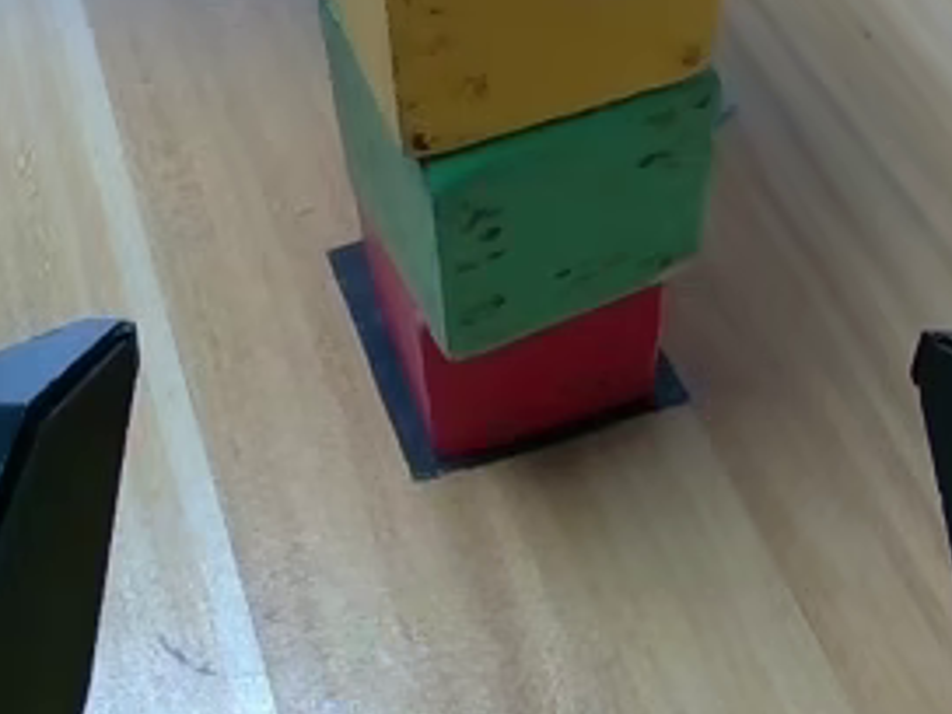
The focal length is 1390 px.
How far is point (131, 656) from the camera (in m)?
0.22
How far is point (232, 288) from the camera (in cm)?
26.4
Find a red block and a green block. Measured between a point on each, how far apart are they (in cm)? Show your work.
Red block: at (582, 369), depth ≈ 22.4 cm
Green block: at (526, 229), depth ≈ 18.2 cm
Gap across the image ≈ 2.4 cm
Depth gap = 22.4 - 18.2 = 4.2 cm
Distance = √(gap across the image² + depth gap²) = √(2.4² + 4.2²) = 4.8 cm
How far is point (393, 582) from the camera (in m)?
0.22
